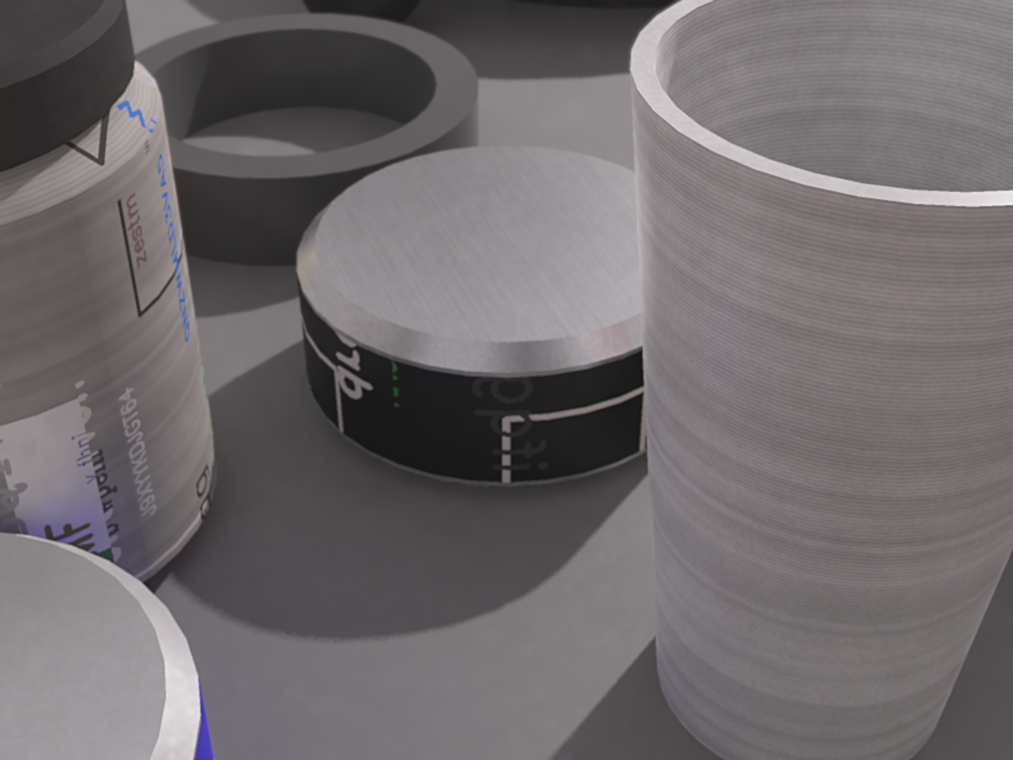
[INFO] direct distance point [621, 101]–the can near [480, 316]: 17.2 cm
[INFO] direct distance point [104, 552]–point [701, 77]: 12.6 cm
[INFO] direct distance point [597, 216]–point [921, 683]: 12.4 cm
